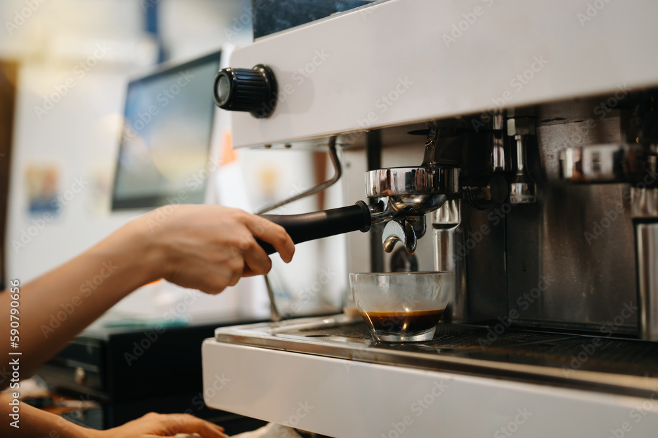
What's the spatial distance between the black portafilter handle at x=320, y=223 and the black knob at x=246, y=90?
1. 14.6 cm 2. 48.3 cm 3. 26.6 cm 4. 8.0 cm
1
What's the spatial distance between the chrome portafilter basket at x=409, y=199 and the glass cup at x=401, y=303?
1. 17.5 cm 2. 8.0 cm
2
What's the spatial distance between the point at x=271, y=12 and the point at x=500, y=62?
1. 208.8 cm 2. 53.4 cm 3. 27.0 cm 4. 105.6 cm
3
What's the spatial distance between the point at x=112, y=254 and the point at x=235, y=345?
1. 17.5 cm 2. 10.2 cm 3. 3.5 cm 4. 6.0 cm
1
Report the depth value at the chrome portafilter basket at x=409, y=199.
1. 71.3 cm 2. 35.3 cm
1
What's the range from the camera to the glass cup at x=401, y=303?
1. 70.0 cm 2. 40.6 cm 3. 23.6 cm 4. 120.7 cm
1
